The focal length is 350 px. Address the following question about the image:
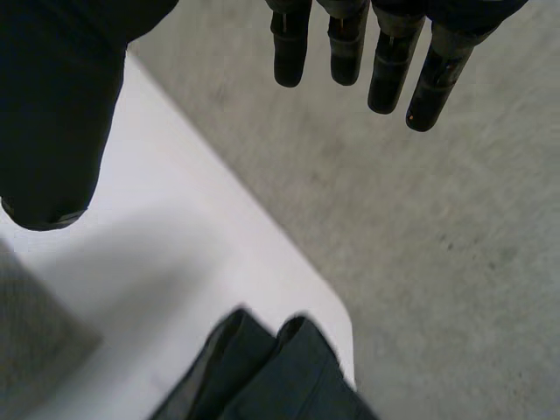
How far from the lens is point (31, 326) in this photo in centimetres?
19.8

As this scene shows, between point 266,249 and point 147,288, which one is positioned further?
point 266,249

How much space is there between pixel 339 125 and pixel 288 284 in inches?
10.14

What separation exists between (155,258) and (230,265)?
0.111 metres

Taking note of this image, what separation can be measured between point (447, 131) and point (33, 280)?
532 mm

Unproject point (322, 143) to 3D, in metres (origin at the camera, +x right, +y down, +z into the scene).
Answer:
(0.073, -0.102, 0.555)

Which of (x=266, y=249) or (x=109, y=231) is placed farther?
(x=266, y=249)

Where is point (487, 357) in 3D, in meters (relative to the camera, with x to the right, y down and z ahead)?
(0.380, 0.271, 0.615)

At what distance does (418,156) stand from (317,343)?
37.6cm

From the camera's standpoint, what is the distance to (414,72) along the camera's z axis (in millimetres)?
497

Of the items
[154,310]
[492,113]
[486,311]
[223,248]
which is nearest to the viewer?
[154,310]

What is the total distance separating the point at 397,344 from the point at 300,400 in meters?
0.501

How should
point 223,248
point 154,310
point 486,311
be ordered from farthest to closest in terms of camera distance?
point 486,311 → point 223,248 → point 154,310

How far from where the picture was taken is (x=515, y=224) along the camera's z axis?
1.763 ft

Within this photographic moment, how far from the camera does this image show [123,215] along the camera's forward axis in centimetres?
31.5

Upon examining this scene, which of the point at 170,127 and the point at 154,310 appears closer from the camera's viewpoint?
the point at 154,310

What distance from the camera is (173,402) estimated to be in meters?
0.230

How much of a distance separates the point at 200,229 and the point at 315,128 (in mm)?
259

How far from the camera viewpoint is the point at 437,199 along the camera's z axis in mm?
548

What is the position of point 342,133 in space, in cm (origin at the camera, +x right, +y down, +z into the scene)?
(10.3, -11.6, 54.4)

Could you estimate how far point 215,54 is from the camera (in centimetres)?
54.3

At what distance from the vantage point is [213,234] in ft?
1.381

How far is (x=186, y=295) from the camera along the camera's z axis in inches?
12.46
